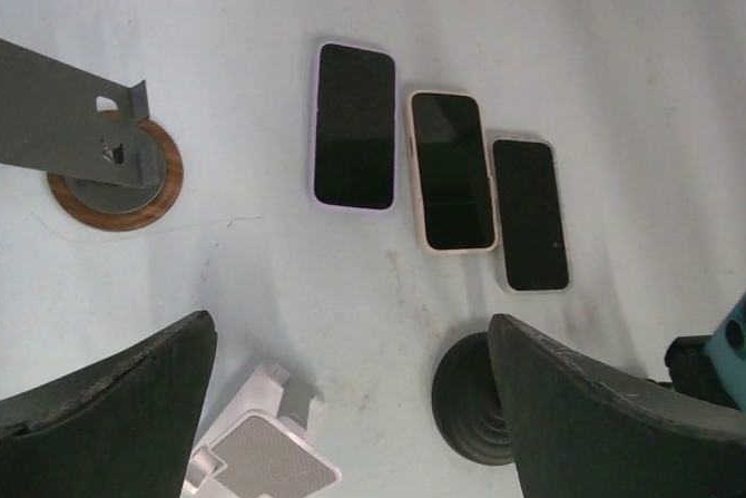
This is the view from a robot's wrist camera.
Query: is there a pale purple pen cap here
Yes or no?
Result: no
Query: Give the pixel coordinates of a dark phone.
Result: 530,215
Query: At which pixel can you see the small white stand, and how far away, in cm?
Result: 259,462, 27.9 centimetres
